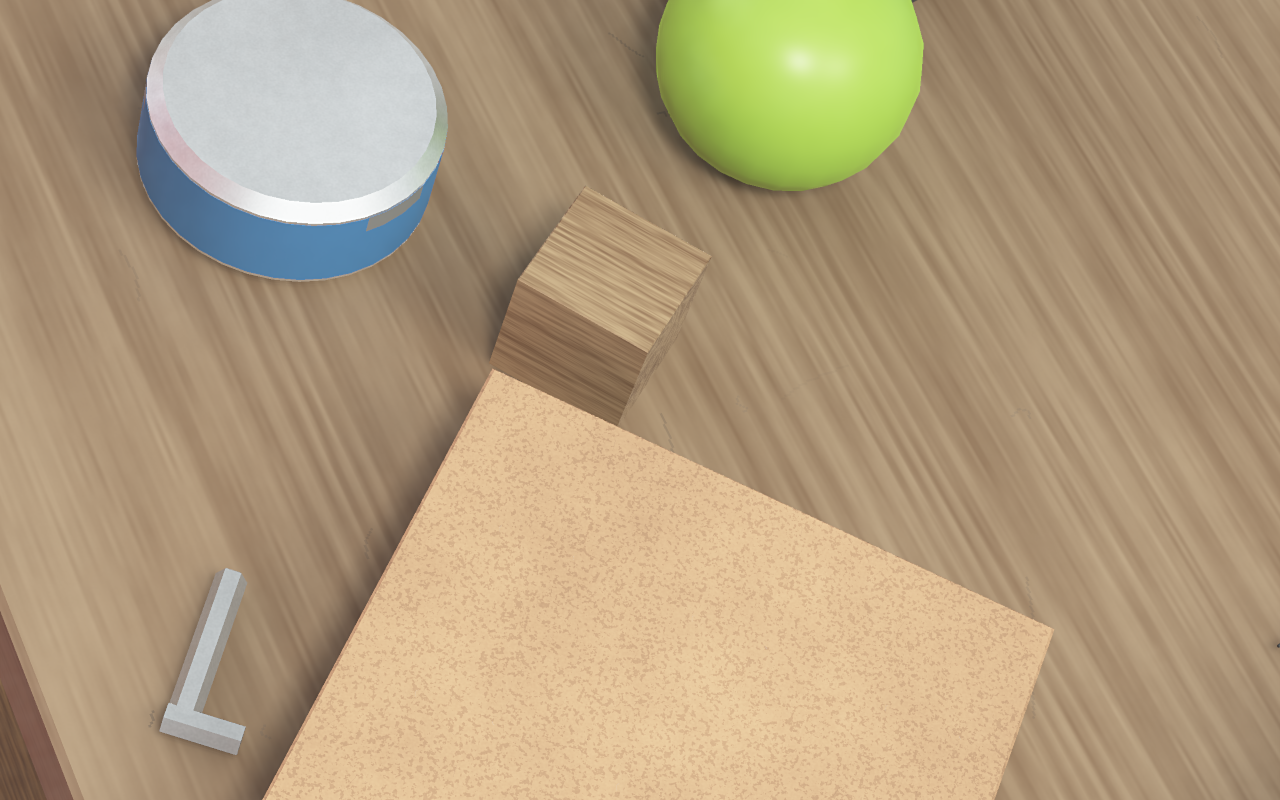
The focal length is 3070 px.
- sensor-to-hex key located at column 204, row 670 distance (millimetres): 779
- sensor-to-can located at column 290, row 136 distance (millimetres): 847
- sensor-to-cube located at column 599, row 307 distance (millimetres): 832
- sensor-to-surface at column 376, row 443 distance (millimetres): 839
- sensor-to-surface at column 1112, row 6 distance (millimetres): 1005
